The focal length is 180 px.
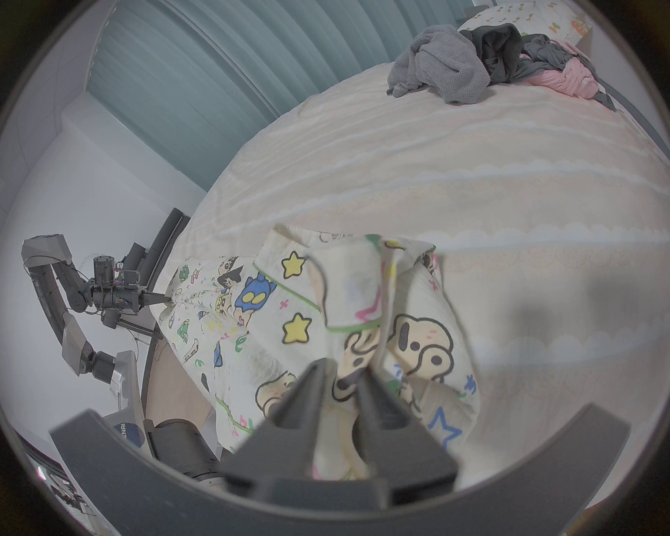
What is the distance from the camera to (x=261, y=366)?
0.108 m

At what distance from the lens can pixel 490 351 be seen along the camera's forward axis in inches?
3.01

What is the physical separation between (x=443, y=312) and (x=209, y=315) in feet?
0.732

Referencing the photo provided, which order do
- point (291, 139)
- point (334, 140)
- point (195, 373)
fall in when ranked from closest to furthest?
point (195, 373) < point (334, 140) < point (291, 139)

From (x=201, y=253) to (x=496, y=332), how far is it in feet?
1.872

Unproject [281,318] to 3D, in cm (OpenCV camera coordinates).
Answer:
(-3.8, 3.6, 12.3)

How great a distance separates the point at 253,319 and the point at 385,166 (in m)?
0.211

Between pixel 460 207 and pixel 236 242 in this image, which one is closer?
pixel 460 207

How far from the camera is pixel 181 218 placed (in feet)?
6.110

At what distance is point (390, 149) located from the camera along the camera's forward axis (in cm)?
20.2

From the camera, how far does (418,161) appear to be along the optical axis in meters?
0.167

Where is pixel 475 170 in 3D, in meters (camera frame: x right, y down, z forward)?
(0.130, -0.091, 0.127)

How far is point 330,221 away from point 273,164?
1.142 feet

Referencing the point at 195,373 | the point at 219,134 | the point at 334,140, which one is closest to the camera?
the point at 195,373

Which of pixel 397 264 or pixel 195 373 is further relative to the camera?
pixel 195 373

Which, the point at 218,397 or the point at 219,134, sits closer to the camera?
the point at 218,397

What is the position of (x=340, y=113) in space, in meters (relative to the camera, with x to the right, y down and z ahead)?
(0.015, -0.397, 0.375)

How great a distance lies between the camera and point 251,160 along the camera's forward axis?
650 mm

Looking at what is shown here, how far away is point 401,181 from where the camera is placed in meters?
0.168

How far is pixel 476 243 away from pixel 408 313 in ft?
0.253

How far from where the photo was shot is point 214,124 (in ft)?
4.083

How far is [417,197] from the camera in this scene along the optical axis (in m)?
0.149

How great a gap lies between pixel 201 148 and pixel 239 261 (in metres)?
2.256
